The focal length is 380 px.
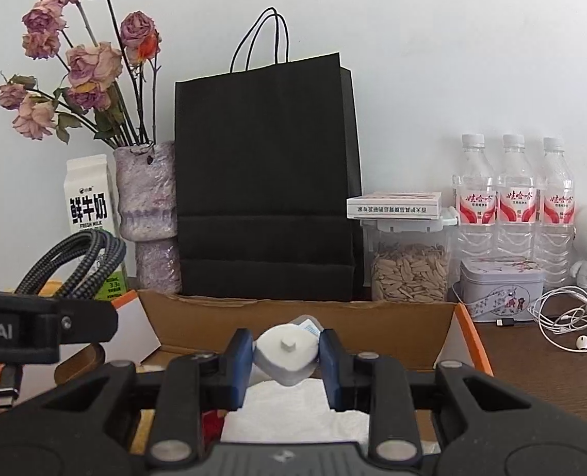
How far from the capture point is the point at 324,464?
5.2cm

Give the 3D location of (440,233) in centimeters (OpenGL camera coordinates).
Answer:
(17.5, 0.6, -43.3)

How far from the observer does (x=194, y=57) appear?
0.599 metres

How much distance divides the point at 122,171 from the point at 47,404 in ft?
1.758

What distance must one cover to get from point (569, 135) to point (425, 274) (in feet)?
1.057

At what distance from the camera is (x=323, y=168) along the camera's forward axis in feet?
1.509

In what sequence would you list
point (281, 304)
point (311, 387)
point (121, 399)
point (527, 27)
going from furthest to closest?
point (527, 27)
point (281, 304)
point (311, 387)
point (121, 399)

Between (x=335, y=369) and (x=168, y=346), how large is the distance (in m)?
0.338

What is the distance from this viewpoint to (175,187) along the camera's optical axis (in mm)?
552

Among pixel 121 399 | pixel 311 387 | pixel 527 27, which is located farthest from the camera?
pixel 527 27

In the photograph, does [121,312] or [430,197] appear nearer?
[121,312]

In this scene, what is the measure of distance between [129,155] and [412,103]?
423mm

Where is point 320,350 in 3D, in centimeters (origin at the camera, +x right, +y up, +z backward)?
(0.8, -3.5, -11.7)

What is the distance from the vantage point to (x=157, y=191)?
1.776 feet

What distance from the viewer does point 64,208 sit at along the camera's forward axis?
0.760m

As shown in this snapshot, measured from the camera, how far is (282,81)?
461 mm

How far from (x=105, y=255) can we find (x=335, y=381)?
0.441ft

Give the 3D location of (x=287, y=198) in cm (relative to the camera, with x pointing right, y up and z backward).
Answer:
(-0.8, 5.0, -48.5)

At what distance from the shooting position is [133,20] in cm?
42.1

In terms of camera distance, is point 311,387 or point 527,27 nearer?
point 311,387

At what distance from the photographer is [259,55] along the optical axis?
55.7 centimetres

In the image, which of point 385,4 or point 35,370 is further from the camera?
point 385,4

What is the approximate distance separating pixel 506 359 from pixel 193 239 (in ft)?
1.421
